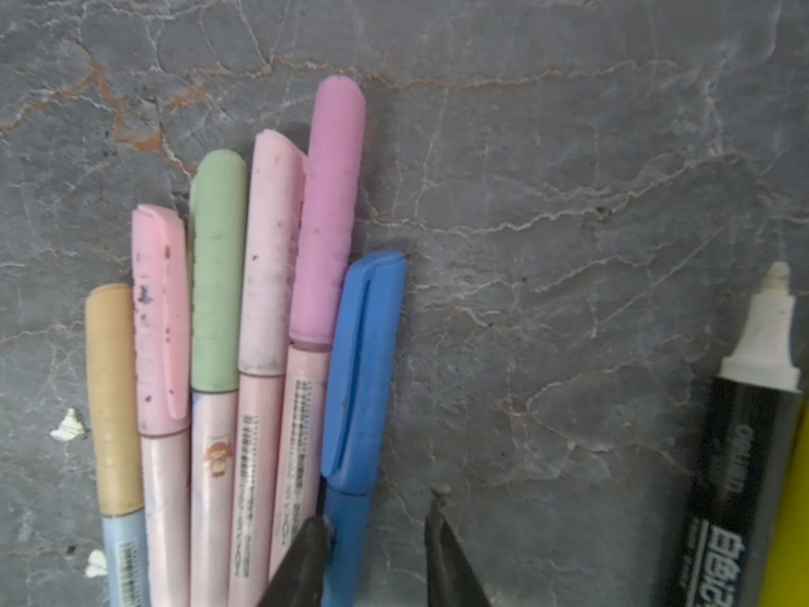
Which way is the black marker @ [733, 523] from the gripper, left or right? Right.
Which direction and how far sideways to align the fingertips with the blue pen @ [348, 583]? 0.005 meters to the left.
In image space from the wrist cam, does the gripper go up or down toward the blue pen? Down.
